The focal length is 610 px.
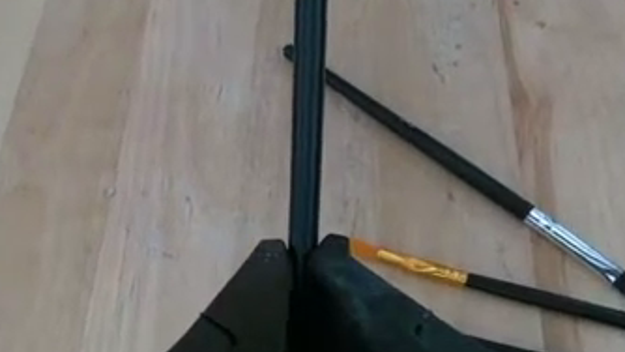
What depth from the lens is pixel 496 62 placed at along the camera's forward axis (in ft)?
0.78

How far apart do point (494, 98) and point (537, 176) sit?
0.03m

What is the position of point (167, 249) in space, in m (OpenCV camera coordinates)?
(-0.050, 0.025, 0.205)

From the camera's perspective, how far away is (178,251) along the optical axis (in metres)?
0.20

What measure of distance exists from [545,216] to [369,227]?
2.21 inches

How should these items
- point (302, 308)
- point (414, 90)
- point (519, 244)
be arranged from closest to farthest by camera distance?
point (302, 308) → point (519, 244) → point (414, 90)

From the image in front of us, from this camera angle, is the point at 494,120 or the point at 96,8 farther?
the point at 96,8

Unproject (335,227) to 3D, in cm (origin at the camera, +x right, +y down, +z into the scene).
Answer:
(0.7, 1.7, 20.8)

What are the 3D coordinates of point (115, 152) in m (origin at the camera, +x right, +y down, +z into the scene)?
(-0.074, -0.009, 0.220)

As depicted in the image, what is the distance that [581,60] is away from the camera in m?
0.24

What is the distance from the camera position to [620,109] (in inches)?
8.93

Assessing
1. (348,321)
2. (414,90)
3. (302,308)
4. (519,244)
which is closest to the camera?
(348,321)

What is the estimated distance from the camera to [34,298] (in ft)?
0.65

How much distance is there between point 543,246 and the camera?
0.21 metres

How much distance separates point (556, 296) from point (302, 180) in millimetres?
118

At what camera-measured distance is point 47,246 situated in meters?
0.20

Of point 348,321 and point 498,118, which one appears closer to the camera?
point 348,321

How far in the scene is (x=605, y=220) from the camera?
210 mm

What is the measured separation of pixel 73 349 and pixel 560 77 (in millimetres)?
196

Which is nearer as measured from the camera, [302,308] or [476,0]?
[302,308]

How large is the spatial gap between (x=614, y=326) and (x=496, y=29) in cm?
11.4

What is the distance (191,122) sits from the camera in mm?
226

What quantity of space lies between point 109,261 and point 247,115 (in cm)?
7.3
